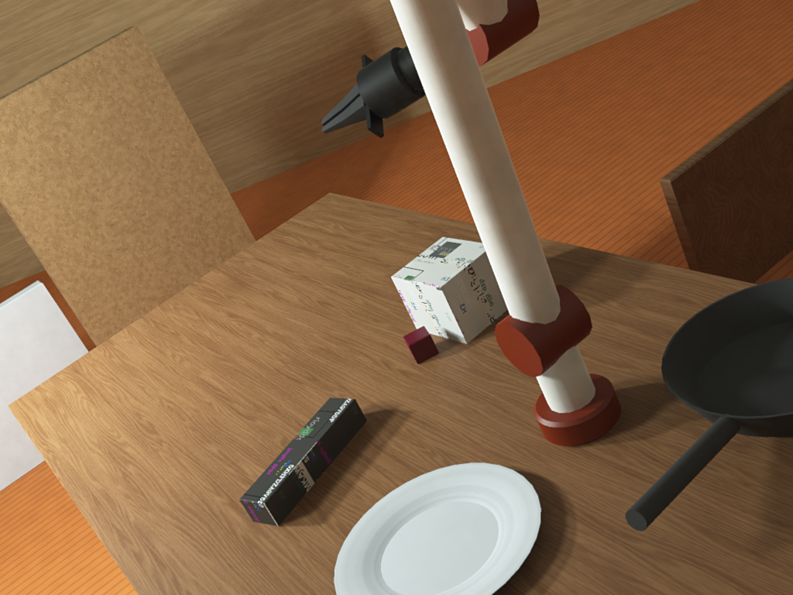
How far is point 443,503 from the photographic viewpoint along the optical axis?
113.0 cm

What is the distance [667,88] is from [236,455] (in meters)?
2.700

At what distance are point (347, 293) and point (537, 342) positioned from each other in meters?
0.704

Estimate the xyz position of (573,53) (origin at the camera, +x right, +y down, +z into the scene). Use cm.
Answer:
(76.8, -105.8, 443.5)

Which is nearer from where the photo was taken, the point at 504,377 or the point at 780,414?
the point at 780,414

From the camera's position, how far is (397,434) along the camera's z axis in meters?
1.294

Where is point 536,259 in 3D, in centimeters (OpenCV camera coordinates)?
(14.2, -3.9, 103.6)

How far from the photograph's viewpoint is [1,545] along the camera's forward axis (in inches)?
111.99

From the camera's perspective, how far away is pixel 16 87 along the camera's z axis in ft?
15.127

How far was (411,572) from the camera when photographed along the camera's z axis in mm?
1056

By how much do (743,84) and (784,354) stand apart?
2521mm

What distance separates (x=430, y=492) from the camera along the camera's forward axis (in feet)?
3.760

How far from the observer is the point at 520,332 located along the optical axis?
1.062m

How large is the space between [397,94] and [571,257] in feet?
1.515

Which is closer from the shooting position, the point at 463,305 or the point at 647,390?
the point at 647,390

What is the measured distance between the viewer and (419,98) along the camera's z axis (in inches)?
45.85

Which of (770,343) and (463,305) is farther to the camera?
(463,305)
